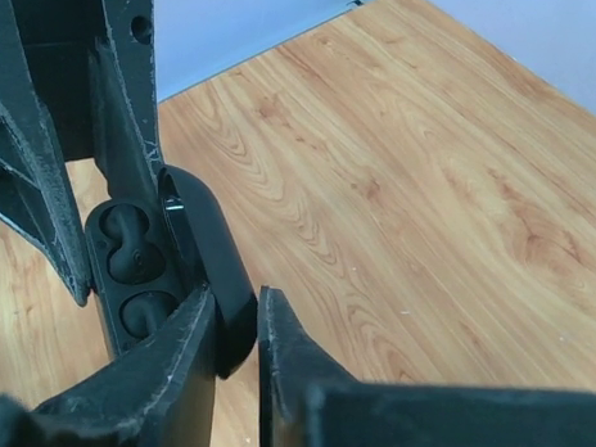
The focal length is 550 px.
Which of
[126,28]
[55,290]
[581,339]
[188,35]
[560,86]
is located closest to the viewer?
[126,28]

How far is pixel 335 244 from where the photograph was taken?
55.1 cm

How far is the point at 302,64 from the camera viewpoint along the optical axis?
72.8 centimetres

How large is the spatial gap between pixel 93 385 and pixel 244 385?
414mm

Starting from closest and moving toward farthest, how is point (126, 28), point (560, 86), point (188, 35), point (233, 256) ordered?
point (233, 256) < point (126, 28) < point (560, 86) < point (188, 35)

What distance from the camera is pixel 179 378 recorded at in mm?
88

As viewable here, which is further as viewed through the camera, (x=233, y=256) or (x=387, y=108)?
(x=387, y=108)

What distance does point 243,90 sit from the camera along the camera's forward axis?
0.72 m

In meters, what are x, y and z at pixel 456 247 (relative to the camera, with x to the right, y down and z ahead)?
(0.148, 0.023, 0.531)

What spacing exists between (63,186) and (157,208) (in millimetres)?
27

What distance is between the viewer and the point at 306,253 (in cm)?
55.1

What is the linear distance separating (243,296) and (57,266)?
0.07 metres

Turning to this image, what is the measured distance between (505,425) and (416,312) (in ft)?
1.56

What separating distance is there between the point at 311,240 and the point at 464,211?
152mm

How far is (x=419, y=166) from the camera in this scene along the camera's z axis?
596 mm

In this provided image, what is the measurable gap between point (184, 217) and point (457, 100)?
0.56m

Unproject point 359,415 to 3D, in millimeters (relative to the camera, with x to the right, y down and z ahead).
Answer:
(4, 11, 33)

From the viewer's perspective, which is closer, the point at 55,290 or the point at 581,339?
the point at 581,339

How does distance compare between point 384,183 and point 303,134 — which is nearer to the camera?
point 384,183

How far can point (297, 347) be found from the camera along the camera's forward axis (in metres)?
0.10

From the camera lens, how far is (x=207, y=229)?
14.8 cm

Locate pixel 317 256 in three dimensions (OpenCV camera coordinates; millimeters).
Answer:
(18, 32, 547)

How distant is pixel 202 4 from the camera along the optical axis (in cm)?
74.6
